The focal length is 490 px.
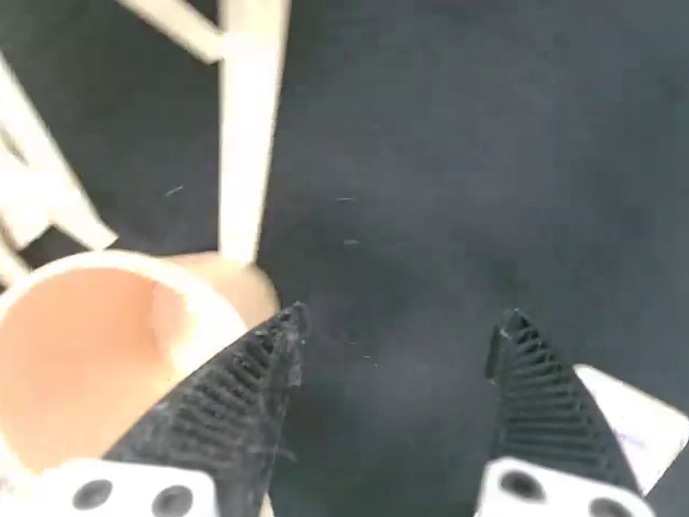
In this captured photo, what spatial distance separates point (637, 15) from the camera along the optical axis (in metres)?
0.204

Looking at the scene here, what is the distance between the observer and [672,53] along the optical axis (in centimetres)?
20.9

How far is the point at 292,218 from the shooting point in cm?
20.4

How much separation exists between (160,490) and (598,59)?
221 millimetres

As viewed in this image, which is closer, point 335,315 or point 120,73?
point 120,73

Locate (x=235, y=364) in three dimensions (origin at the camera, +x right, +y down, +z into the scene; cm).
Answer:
(-2.4, 2.3, 10.8)

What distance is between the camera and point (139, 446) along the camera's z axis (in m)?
0.085

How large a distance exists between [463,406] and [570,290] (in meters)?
0.074

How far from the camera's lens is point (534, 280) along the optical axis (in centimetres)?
22.6

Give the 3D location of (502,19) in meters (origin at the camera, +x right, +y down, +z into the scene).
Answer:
(0.063, -0.095, 0.197)

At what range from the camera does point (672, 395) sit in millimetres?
250

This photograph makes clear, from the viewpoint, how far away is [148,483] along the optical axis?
74 mm

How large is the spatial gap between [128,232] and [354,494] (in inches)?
6.29

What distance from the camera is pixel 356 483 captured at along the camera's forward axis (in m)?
0.239

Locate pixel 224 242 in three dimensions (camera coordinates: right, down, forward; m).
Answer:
(-0.049, -0.007, 0.202)

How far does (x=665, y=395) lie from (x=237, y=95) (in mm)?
247

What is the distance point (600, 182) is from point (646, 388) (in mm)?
107

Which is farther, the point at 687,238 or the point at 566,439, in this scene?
the point at 687,238

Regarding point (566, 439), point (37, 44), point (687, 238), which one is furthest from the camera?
point (687, 238)

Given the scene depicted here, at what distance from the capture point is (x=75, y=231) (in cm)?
19.3

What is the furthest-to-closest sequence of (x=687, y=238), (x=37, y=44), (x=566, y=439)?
(x=687, y=238) > (x=37, y=44) > (x=566, y=439)

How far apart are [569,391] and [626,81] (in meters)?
0.168

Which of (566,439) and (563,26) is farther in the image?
(563,26)
